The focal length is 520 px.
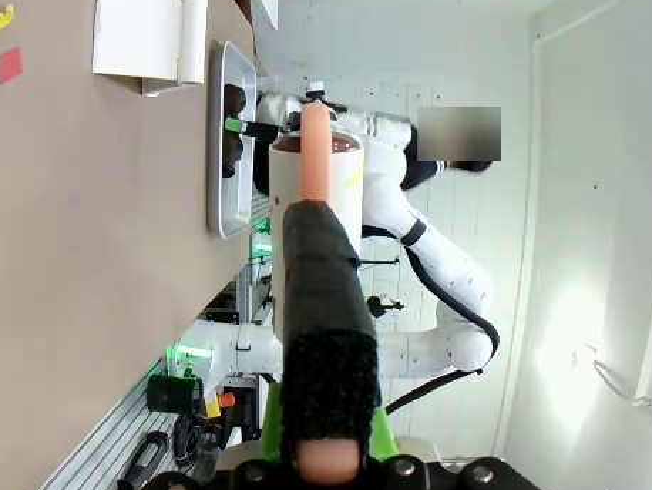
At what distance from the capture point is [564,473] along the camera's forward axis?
2.832m

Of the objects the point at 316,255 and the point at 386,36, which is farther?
the point at 386,36

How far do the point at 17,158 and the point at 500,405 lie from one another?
181.25 inches

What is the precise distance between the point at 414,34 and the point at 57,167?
4.066m

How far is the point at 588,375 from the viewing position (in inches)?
109.12

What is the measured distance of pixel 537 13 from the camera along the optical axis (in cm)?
368.0

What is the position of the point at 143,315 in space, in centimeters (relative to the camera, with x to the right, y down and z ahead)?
(-21.7, 8.5, 58.5)

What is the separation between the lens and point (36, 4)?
31.2 cm

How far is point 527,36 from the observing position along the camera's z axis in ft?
12.704

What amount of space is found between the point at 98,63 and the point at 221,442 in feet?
3.754

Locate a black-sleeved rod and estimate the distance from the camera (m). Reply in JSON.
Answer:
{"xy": [316, 279], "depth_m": 0.117}

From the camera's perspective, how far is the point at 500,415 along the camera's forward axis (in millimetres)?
4298

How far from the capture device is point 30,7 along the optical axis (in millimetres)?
306

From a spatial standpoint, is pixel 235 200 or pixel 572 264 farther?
pixel 572 264

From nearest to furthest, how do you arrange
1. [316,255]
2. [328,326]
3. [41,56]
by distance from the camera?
[328,326], [316,255], [41,56]

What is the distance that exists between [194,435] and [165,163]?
819 mm

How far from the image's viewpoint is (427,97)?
4046 mm

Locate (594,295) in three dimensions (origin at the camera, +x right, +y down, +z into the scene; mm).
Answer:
(1629, 303, 2840)
